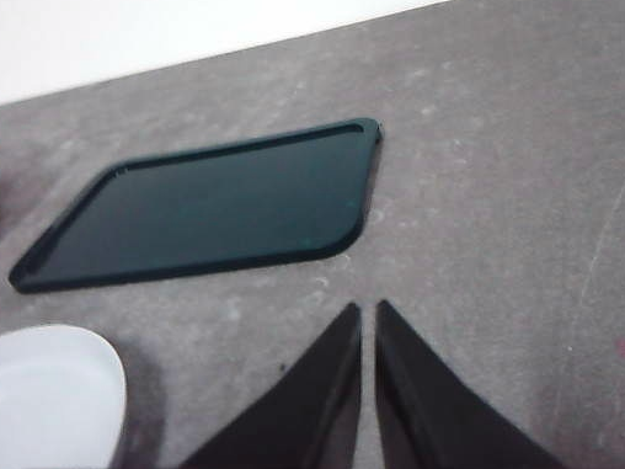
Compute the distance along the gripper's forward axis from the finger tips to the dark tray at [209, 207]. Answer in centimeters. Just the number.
27.9

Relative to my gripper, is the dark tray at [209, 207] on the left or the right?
left

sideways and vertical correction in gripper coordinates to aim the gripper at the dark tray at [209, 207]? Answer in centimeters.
left by 11.7 / down by 9.3

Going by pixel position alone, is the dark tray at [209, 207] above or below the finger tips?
above

